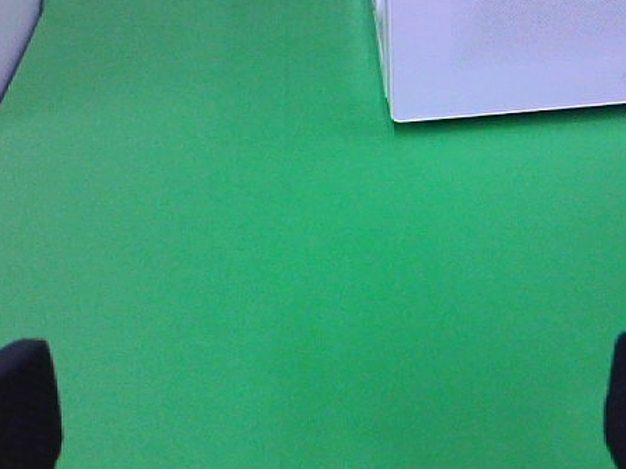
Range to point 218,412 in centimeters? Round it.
41

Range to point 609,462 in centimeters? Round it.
36

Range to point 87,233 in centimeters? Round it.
52

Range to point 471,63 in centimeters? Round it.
51

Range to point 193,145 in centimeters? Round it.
58

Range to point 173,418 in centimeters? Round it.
41

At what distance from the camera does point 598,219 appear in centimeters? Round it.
47

